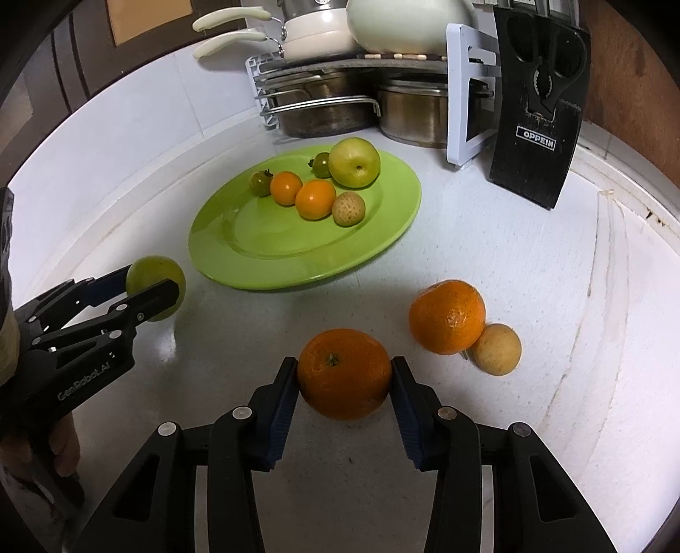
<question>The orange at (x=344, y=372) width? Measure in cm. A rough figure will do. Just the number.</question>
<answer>4</answer>
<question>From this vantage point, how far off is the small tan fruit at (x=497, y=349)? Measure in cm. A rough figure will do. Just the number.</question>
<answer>11</answer>
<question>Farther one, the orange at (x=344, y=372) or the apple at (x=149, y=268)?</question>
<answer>apple</answer>
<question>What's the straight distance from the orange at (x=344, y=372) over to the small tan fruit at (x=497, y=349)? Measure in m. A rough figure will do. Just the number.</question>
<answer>0.08</answer>
